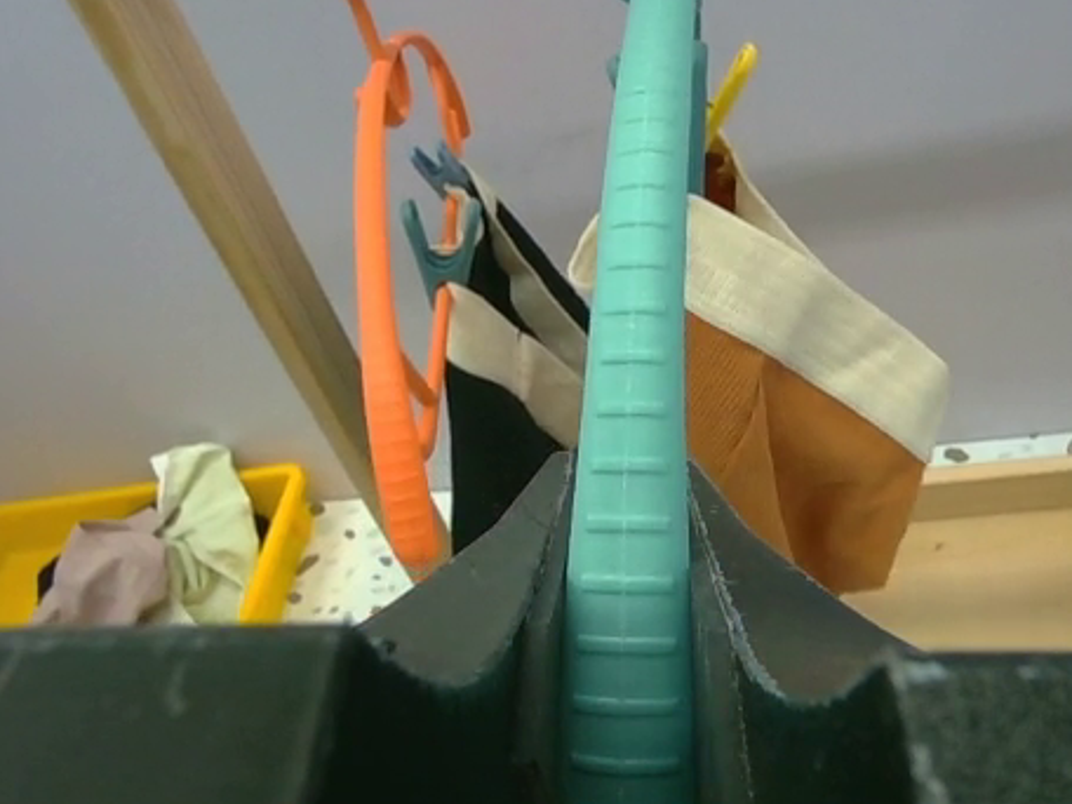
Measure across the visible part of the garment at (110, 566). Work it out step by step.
True span ≈ 9.6 cm
Edge pixels: (50, 566), (165, 566)
Apparent span = 165 − 50 = 115 px
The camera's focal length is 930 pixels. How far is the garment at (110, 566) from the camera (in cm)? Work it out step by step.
Depth = focal length × true span ÷ apparent span = 930 × 9.6 ÷ 115 = 77.6 cm
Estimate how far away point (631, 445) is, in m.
0.100
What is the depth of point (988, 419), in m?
0.784
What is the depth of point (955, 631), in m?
0.672
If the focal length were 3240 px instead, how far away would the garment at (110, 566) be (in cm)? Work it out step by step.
Depth = focal length × true span ÷ apparent span = 3240 × 9.6 ÷ 115 = 270.5 cm
